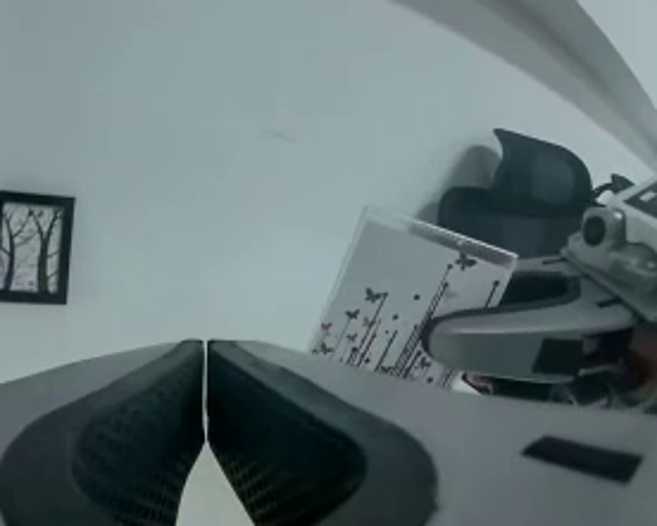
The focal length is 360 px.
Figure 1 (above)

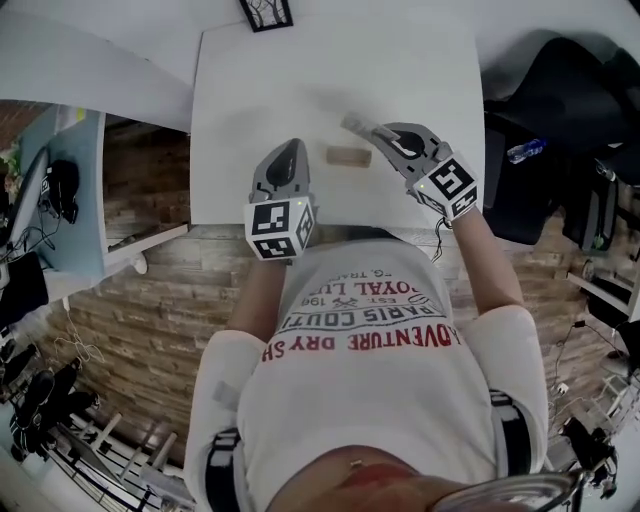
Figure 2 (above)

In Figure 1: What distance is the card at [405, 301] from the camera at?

198 mm

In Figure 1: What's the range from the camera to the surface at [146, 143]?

427 mm

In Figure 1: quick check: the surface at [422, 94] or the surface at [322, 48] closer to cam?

the surface at [322, 48]

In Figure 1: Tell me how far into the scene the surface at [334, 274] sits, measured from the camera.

712 mm

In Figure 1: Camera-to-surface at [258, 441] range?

92 mm

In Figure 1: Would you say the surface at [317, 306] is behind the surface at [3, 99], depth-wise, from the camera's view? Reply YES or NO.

YES

